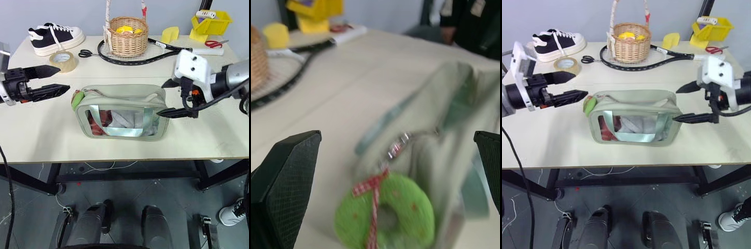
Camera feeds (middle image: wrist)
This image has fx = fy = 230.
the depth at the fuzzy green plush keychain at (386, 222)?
15.4 cm
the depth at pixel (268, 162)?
7.0 cm
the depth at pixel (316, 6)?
73.1 cm
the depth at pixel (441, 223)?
14.3 cm
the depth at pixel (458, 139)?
16.9 cm
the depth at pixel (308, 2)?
75.1 cm
